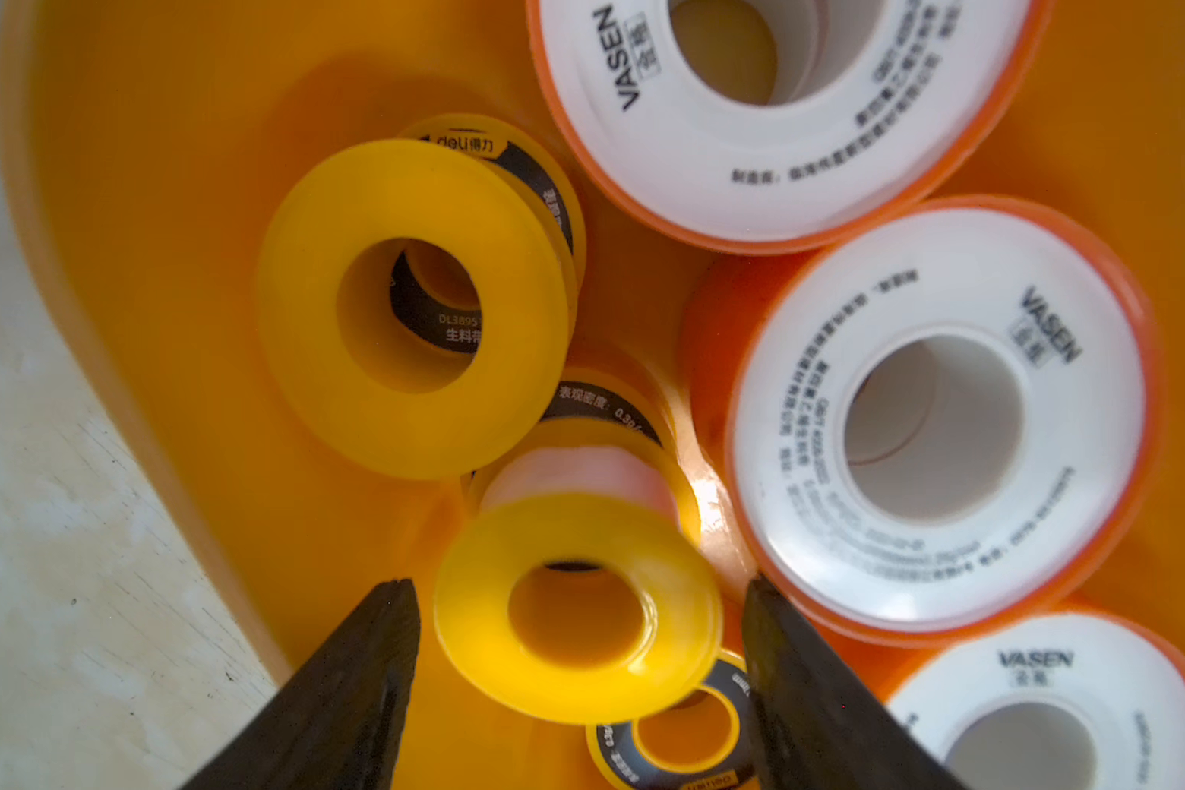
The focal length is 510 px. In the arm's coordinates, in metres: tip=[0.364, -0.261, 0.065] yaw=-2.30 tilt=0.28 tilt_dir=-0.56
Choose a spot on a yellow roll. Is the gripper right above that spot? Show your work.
Yellow roll: at (574, 538)
Going straight down, the gripper lands at: (566, 615)
Error right in the image ≈ 0.001 m
Error up in the image ≈ 0.018 m
Image right, in the arm's axes = (cos(yaw), sin(yaw)) = (cos(-2.30), sin(-2.30)) = (-0.666, -0.746)
Image up, in the arm's axes = (-sin(yaw), cos(yaw)) = (0.746, -0.666)
Move = error right × image right + error up × image up = 0.001 × (-0.666, -0.746) + 0.018 × (0.746, -0.666) = (0.013, -0.013) m
Target = tip + move = (0.364, -0.261) + (0.013, -0.013) = (0.377, -0.274) m
Distance to move = √(0.013² + (-0.013)²) = 0.018 m
Lined up (within 0.02 m)? 0.018 < 0.02, so yes
